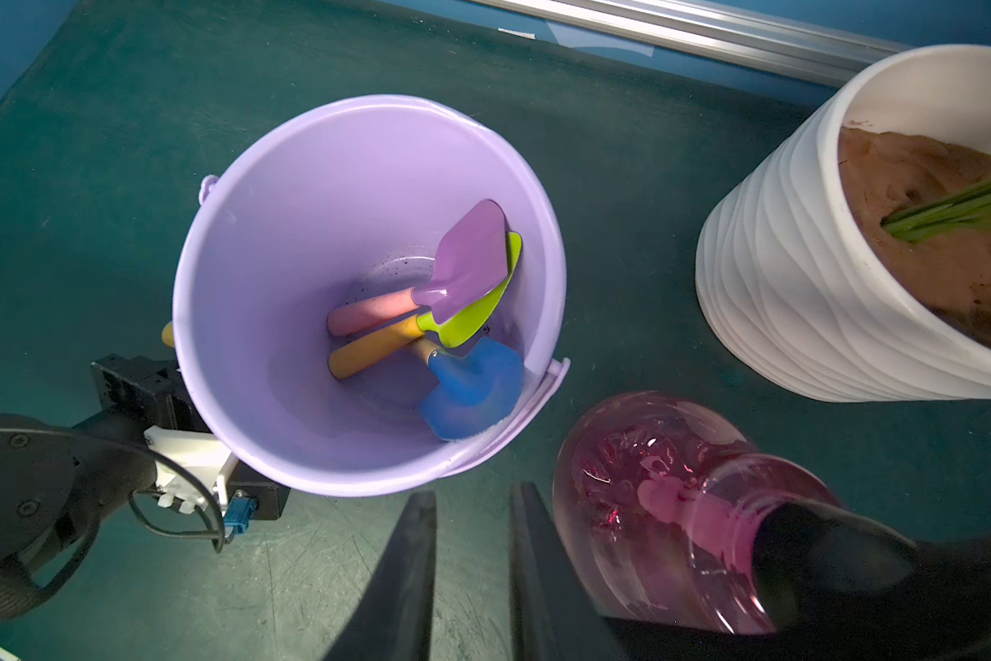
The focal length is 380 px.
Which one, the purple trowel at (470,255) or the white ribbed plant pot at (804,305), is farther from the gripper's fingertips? The white ribbed plant pot
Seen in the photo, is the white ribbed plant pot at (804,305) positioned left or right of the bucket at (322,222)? Right
